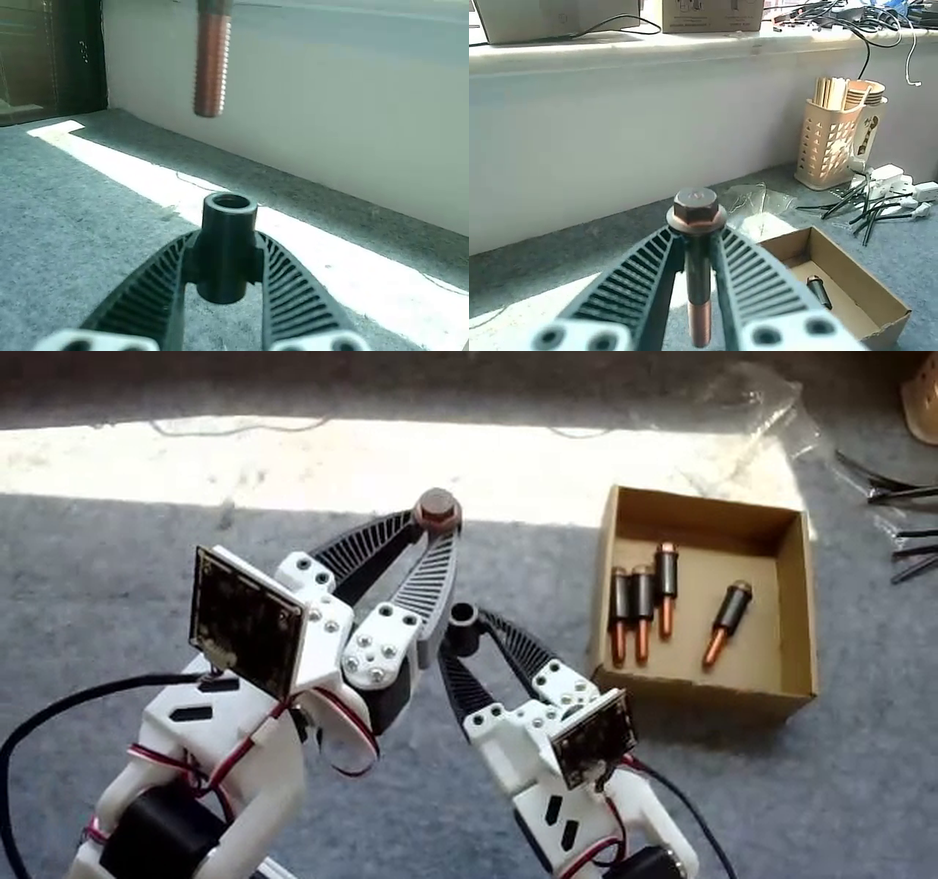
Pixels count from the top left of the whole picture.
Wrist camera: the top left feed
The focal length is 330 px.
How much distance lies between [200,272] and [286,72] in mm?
435

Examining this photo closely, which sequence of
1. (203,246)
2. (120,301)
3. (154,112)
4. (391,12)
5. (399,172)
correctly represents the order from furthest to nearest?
(154,112), (399,172), (391,12), (203,246), (120,301)

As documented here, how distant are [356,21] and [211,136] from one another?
0.313 meters

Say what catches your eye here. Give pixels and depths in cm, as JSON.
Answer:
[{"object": "sleeve", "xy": [225, 245], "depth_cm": 11.0}]

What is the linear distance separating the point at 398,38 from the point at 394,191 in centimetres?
20.1

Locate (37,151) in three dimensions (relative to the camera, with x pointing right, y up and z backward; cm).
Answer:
(-32.6, 3.9, -52.4)

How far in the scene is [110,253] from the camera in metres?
0.330

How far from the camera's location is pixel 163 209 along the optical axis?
41.0 cm

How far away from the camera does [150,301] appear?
3.45 inches

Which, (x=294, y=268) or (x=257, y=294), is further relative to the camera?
(x=257, y=294)

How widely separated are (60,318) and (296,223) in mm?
264

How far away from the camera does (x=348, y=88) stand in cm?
45.3

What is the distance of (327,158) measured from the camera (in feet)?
1.649

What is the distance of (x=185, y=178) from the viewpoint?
0.489 m

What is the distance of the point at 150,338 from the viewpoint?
0.077m

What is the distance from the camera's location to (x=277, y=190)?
0.489 meters

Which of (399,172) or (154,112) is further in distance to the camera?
(154,112)

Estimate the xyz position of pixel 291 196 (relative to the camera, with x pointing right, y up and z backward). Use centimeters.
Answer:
(7.0, -3.0, -47.2)
